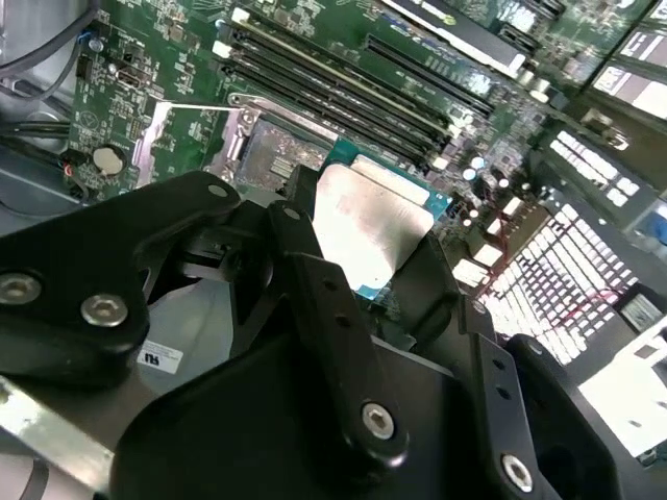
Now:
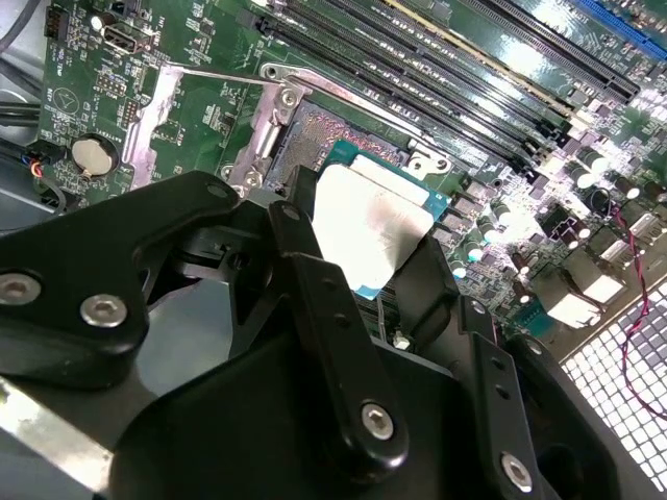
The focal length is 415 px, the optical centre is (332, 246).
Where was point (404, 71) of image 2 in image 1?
[329, 97]
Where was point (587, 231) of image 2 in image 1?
[475, 212]
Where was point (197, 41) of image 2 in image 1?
[183, 78]
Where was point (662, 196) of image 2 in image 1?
[526, 185]
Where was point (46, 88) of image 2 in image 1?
[74, 111]
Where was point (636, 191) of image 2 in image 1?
[506, 181]
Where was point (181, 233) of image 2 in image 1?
on the gripper
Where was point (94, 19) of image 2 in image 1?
[110, 65]
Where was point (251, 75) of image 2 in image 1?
[221, 103]
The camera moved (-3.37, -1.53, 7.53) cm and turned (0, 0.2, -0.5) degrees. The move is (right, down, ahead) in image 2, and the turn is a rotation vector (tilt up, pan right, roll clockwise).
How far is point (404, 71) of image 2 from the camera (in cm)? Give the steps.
Match in image 1: (329, 97)
Lens distortion: small
Without the rotation = (329, 97) rotated by (0, -0.2, 0.5) degrees = (329, 97)
Parallax in x = 329 - 404 = -75 px
Pixels from centre = 329 - 332 = -3 px
Depth = (focal length * move right - pixels from centre * move ahead) / parallax = (415 * (-3.37) - (-3) * 7.53) / (-75) = (-1398.55 - (-22.59)) / (-75) = -1375.96 / (-75) = 18.3 cm
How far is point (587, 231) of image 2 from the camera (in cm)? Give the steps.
Match in image 1: (475, 212)
Lens distortion: small
Without the rotation = (475, 212) rotated by (0, -0.2, 0.5) degrees = (474, 213)
Parallax in x = 474 - 587 = -113 px
Pixels from centre = 474 - 332 = 142 px
Depth = (focal length * move right - pixels from centre * move ahead) / parallax = (415 * (-3.37) - 142 * 7.53) / (-113) = (-1398.55 - 1069.26) / (-113) = -2467.81 / (-113) = 21.8 cm
